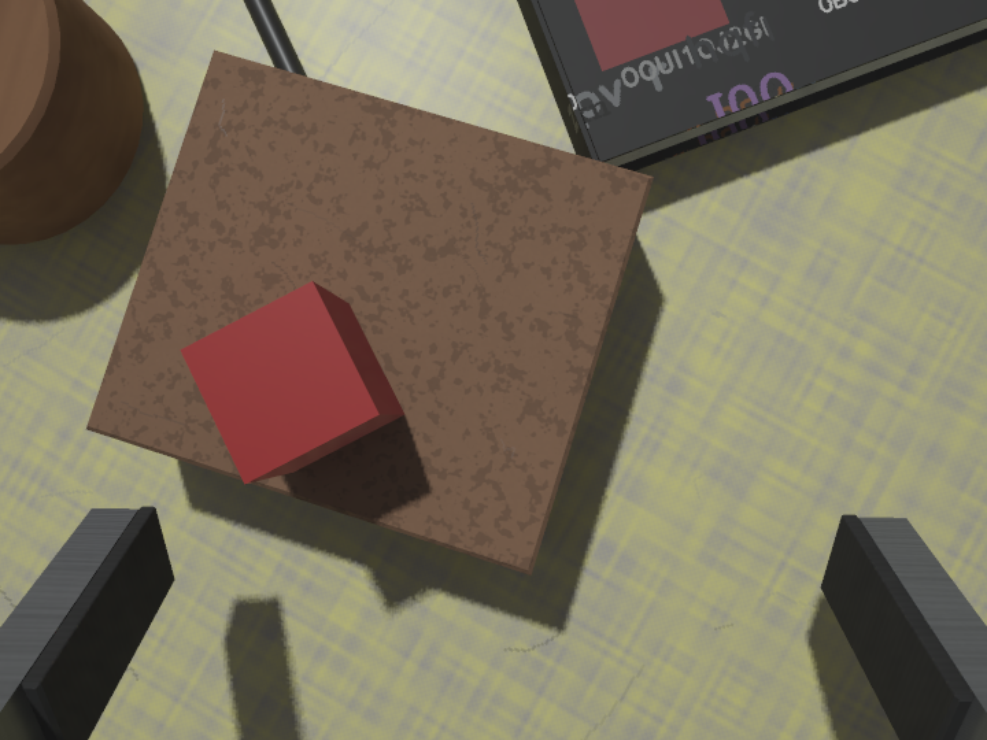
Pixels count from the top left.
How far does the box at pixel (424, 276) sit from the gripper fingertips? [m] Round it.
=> 0.05m
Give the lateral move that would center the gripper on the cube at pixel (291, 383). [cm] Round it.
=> 3cm left
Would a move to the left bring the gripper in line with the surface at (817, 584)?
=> Nope
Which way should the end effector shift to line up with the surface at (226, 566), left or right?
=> Left
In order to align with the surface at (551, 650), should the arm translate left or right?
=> Right
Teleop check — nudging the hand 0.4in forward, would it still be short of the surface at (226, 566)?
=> Yep
